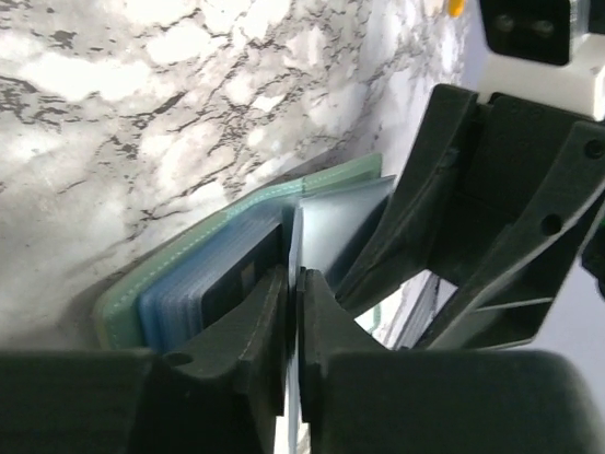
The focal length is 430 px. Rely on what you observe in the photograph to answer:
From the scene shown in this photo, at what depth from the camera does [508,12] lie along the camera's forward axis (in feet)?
0.584

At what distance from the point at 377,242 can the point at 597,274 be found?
0.157 m

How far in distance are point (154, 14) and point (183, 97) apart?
0.89 inches

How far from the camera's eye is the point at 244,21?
140mm

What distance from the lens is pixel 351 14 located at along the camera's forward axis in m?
0.216

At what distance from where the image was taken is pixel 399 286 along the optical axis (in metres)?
0.226

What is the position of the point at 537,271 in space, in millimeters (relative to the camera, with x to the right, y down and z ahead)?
(108, 21, 193)

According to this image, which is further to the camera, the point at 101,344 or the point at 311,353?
the point at 101,344

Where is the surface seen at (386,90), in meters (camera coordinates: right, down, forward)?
(0.058, -0.094, 0.291)

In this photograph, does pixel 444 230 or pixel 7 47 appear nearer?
pixel 7 47

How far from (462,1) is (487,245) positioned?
0.290 meters

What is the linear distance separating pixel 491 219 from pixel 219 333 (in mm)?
166

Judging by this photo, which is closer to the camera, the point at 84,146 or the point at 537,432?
the point at 537,432

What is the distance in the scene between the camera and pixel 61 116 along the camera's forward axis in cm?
9.2

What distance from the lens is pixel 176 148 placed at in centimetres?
12.4

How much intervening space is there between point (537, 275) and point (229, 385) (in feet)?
0.598

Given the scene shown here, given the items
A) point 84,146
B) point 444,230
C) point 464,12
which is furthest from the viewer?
point 464,12

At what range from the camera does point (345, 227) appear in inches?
7.84

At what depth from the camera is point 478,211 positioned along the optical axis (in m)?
0.214

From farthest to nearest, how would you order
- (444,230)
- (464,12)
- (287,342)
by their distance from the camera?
1. (464,12)
2. (444,230)
3. (287,342)

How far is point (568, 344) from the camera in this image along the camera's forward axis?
679mm

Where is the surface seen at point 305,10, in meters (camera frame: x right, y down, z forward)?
(0.001, -0.089, 0.174)

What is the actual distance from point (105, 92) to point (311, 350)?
0.246ft
